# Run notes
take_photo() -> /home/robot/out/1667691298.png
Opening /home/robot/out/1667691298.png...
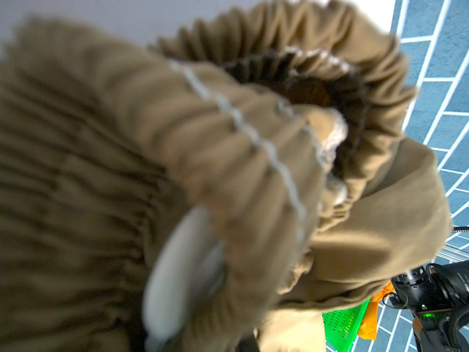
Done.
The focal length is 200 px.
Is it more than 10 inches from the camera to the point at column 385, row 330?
yep

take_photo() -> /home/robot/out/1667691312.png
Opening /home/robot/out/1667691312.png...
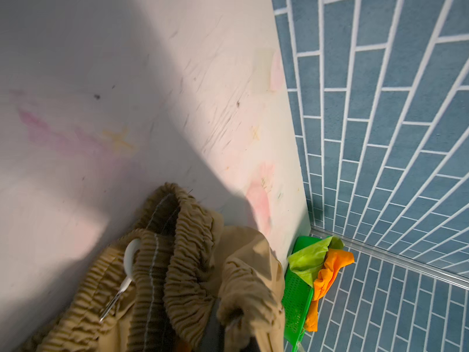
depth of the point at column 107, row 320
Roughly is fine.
5 inches

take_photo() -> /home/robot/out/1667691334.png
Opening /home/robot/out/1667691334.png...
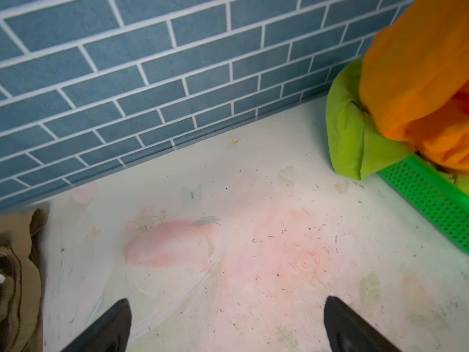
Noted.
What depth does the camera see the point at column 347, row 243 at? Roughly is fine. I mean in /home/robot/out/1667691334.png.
13 inches

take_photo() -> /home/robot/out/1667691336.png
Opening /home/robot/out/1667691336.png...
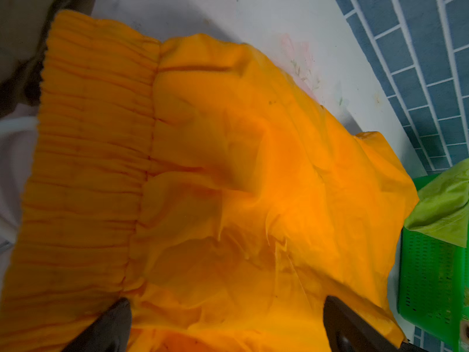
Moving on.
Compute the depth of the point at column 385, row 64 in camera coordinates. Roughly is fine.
16 inches

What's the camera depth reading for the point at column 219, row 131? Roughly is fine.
5 inches

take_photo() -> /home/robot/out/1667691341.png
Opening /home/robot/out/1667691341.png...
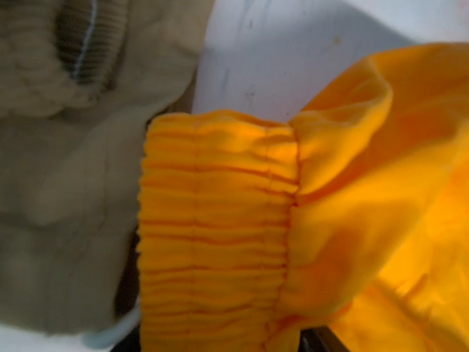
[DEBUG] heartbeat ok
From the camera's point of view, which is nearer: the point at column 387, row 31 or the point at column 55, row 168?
the point at column 55, row 168

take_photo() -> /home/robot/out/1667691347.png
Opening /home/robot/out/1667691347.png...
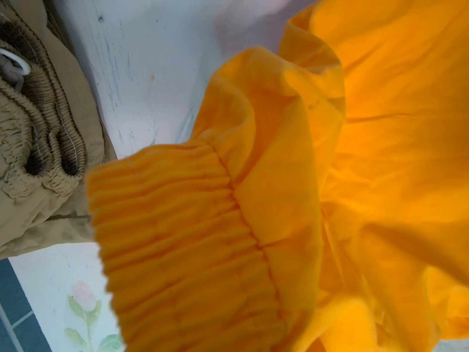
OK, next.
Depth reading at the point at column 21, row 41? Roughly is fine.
7 inches

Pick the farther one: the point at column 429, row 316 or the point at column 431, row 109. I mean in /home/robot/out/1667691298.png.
the point at column 431, row 109

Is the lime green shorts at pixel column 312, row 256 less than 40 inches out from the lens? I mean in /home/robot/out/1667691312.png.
yep

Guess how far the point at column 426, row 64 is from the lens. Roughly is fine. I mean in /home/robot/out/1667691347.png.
6 inches

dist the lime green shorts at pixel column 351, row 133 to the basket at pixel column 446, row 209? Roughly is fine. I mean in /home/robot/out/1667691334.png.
7 inches

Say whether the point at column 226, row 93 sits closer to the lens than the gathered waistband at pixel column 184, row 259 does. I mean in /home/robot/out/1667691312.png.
nope

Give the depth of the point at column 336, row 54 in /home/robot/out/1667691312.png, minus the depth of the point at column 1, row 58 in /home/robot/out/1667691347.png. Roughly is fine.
5 inches

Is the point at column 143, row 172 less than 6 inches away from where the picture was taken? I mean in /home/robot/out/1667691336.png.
yep

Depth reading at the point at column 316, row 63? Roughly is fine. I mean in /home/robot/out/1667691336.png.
11 inches

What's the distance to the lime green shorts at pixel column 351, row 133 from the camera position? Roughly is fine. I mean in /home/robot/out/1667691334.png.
13 inches

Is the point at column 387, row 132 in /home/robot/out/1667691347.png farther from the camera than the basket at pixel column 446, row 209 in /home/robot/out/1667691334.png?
nope

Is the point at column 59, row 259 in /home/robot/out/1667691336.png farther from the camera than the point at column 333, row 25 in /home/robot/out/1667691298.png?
yep

